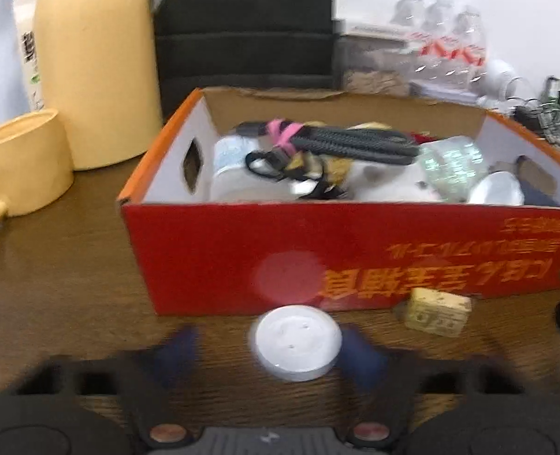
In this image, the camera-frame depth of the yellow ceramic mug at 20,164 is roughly 24.1 cm.
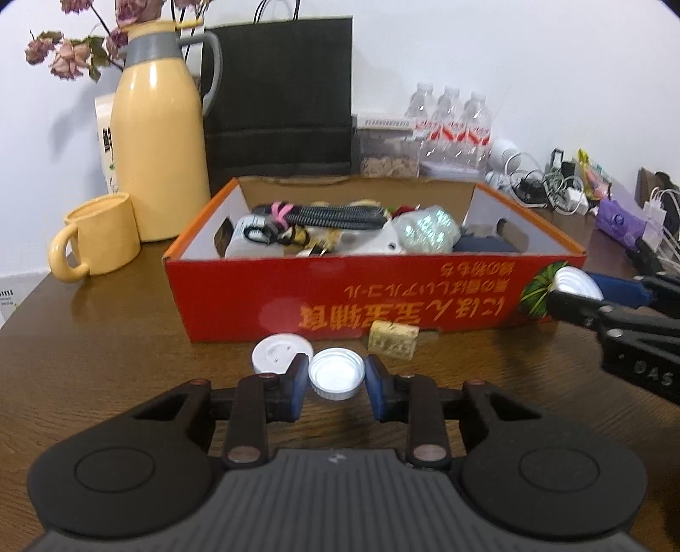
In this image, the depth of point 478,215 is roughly 39.1 cm.
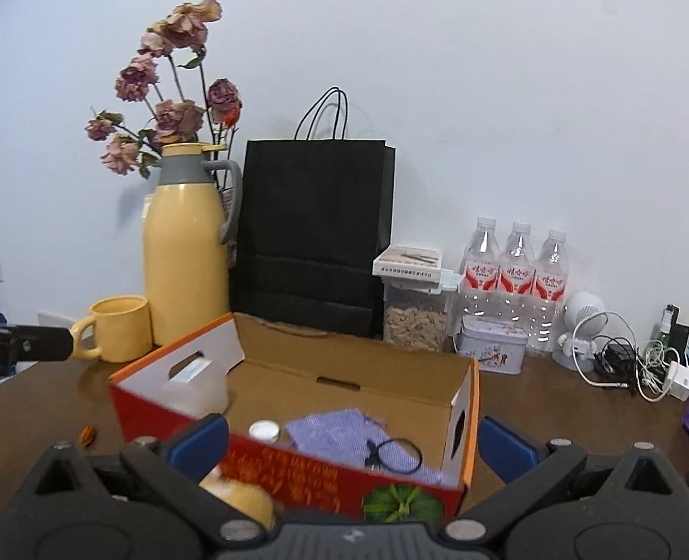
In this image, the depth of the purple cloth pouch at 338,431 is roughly 36.6 cm.
